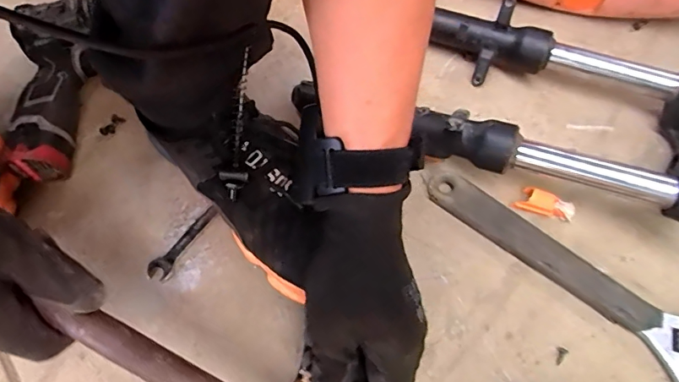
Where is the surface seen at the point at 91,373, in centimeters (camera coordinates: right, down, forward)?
(-19.9, 14.7, 37.8)

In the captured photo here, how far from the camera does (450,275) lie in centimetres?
40.1

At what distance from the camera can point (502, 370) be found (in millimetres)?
369

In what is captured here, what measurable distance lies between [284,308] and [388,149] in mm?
193

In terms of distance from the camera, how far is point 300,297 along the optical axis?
371mm

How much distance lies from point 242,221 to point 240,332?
96 mm

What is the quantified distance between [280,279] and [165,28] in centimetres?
22.1

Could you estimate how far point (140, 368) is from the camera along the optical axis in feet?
0.853

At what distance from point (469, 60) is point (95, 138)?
39.8 centimetres

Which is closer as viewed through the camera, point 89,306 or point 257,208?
point 89,306

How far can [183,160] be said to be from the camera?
0.357m

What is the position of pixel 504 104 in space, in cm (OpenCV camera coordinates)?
(17.0, -8.9, 48.4)

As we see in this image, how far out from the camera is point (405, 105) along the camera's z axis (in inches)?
10.19

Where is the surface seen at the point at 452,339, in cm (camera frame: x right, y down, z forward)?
(9.1, 12.0, 38.0)

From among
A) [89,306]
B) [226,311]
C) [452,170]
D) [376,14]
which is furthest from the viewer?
[452,170]

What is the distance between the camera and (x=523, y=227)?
16.04 inches

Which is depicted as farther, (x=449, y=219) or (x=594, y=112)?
(x=594, y=112)

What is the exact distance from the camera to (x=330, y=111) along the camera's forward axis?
0.269 metres

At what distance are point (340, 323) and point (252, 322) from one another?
0.467 feet

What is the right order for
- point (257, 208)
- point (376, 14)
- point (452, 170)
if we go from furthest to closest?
1. point (452, 170)
2. point (257, 208)
3. point (376, 14)

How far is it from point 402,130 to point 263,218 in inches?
5.64

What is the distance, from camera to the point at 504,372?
368mm

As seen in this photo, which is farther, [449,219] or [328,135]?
[449,219]
